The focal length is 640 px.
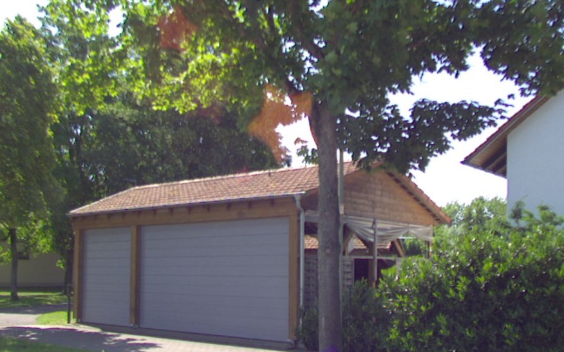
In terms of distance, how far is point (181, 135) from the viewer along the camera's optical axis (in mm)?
32095

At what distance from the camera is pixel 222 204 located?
1460 centimetres

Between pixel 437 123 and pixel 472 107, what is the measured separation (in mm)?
436

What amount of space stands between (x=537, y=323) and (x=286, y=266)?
5.50 metres

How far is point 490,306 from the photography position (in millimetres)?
9970

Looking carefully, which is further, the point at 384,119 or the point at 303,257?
the point at 303,257

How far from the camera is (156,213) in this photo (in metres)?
16.3

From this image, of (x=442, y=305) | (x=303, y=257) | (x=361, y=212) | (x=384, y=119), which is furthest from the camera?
(x=361, y=212)

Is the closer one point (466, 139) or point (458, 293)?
point (466, 139)

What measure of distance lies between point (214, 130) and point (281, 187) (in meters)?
20.9

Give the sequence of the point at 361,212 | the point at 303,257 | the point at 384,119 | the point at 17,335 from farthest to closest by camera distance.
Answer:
1. the point at 17,335
2. the point at 361,212
3. the point at 303,257
4. the point at 384,119

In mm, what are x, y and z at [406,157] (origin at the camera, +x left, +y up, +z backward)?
(-1567, 221, -8188)

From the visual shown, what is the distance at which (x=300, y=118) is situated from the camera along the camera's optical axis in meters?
7.80

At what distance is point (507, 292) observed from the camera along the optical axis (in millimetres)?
9794

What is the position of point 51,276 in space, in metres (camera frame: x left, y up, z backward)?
(17.37, -7.34, -47.70)

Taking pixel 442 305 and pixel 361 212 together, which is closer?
pixel 442 305

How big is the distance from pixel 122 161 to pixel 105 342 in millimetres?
18834

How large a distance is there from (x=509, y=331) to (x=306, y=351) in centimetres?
443

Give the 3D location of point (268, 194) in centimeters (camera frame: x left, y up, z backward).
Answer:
(30, -40, -1383)

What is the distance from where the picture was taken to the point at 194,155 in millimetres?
34034

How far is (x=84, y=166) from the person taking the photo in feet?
120

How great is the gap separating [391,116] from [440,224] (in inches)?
421

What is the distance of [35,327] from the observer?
731 inches
